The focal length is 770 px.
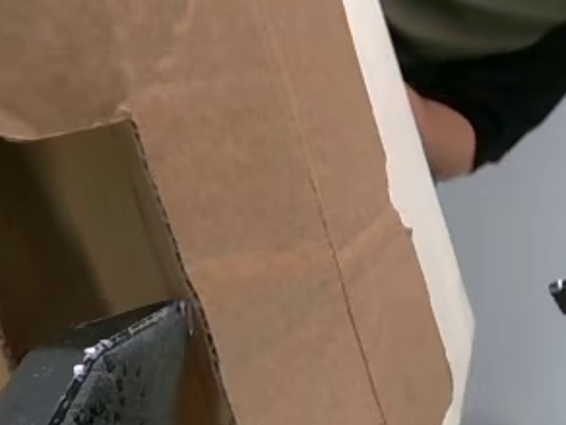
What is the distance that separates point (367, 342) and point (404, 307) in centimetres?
2.9

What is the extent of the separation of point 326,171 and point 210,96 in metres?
0.040

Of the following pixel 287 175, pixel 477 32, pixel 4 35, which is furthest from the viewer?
pixel 477 32

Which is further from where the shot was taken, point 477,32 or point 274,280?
point 477,32

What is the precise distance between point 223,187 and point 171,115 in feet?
0.044

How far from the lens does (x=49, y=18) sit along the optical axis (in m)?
0.102

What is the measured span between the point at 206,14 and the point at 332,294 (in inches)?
2.14

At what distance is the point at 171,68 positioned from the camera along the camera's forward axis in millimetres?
115

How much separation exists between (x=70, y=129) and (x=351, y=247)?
0.072 metres

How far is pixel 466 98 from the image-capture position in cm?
90.3

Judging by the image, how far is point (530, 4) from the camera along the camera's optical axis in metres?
0.874

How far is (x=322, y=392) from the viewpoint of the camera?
131 millimetres

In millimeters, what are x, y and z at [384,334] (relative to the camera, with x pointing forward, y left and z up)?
(164, -22, -27)

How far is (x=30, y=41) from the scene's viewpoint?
3.97 inches

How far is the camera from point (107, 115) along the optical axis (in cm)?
10.5

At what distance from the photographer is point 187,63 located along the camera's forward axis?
0.118 meters

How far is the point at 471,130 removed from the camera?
899mm

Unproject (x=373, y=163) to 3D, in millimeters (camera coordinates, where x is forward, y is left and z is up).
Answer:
(185, -22, 12)

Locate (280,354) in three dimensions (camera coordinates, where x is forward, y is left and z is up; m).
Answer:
(0.122, 0.000, -0.022)

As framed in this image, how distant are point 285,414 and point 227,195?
3.5cm

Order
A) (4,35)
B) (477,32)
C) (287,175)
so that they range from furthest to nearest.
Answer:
(477,32) > (287,175) > (4,35)

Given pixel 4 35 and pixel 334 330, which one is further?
pixel 334 330

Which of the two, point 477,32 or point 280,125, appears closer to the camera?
point 280,125
